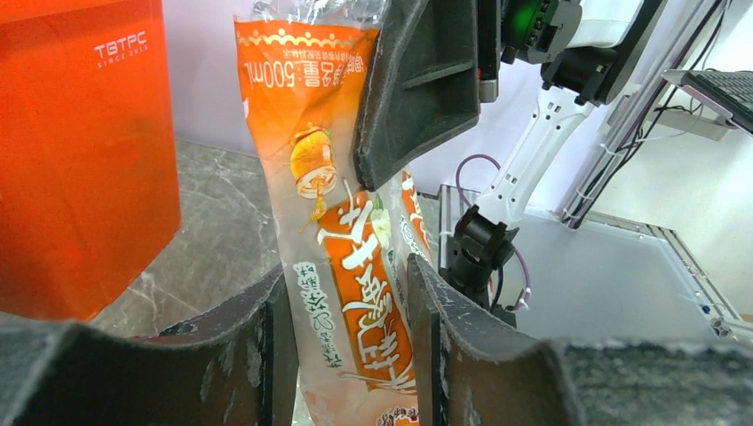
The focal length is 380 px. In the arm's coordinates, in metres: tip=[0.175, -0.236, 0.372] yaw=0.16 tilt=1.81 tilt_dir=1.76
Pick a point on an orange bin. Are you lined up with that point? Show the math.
Orange bin: at (90, 204)
Going straight down, the gripper lands at: (359, 260)
Gap right in the picture ≈ -0.289 m
Gap up in the picture ≈ 0.232 m
Picture right, in the arm's axes = (cos(yaw), sin(yaw)) = (cos(0.16), sin(0.16)) = (0.987, 0.159)
Picture up, in the arm's axes = (-sin(yaw), cos(yaw)) = (-0.159, 0.987)
Move = gap right × picture right + gap up × picture up = -0.289 × (0.987, 0.159) + 0.232 × (-0.159, 0.987) = (-0.322, 0.183) m
New position = tip + move = (0.175, -0.236) + (-0.322, 0.183) = (-0.147, -0.053) m
Length of the move = √((-0.322)² + 0.183²) = 0.370 m
Lined up (within 0.02 m)? 0.370 ≥ 0.02, so no
